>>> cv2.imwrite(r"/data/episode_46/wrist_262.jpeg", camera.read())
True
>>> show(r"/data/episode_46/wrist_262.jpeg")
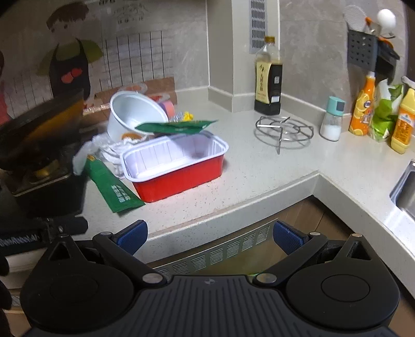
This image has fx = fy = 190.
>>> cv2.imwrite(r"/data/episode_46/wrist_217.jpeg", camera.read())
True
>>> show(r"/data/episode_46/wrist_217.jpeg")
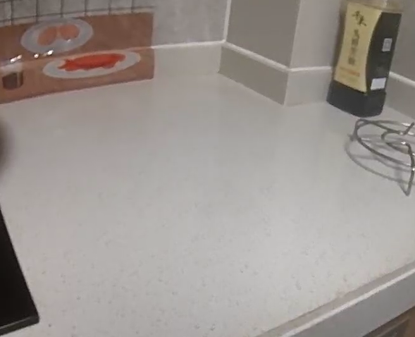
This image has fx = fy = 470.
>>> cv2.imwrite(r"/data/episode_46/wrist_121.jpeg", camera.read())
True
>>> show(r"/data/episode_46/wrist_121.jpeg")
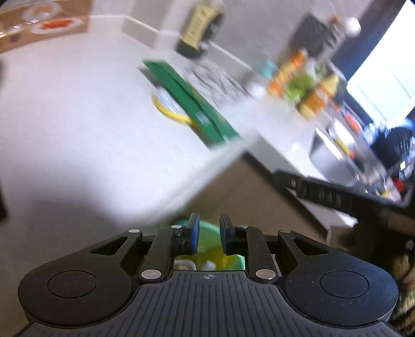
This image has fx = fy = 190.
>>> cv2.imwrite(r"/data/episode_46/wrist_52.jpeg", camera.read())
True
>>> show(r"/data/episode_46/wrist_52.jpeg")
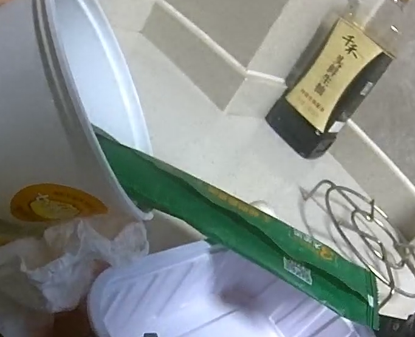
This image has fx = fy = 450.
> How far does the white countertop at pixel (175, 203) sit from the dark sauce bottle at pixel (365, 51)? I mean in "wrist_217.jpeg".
403 mm
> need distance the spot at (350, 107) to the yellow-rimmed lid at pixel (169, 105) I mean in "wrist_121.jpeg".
918 mm
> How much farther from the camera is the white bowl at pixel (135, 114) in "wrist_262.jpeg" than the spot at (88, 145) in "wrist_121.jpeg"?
236 mm
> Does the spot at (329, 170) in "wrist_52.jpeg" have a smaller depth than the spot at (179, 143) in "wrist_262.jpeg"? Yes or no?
No
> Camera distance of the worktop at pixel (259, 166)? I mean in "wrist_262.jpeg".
362 mm
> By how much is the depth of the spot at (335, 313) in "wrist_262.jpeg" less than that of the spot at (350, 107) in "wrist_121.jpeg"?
713 mm
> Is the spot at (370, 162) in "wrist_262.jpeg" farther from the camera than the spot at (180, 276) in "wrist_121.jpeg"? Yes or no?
Yes
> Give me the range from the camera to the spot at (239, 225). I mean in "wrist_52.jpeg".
222 mm
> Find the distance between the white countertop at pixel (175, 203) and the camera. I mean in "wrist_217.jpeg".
453 mm
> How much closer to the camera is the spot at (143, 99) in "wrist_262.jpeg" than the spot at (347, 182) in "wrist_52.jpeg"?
187 mm
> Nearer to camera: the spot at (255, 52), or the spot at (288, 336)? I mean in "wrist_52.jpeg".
The spot at (288, 336)
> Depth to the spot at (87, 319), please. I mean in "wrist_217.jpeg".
310 mm
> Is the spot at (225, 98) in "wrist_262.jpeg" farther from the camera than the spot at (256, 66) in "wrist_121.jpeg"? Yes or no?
Yes
